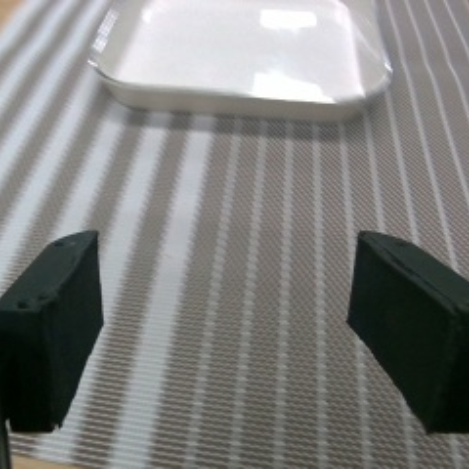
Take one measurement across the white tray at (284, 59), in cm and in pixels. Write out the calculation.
Real span ≈ 15.7 cm
Opposite edges: (90, 60), (387, 60)
Apparent span = 387 - 90 = 297 px
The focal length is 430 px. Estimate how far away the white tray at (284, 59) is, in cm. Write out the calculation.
Distance from the camera = focal length × real span / apparent span = 430 × 15.7 / 297 = 22.7 cm
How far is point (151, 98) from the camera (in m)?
0.21
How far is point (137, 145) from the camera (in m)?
0.21
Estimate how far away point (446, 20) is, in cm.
27.2
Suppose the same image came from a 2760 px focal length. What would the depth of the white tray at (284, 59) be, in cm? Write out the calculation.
Distance from the camera = focal length × real span / apparent span = 2760 × 15.7 / 297 = 145.9 cm
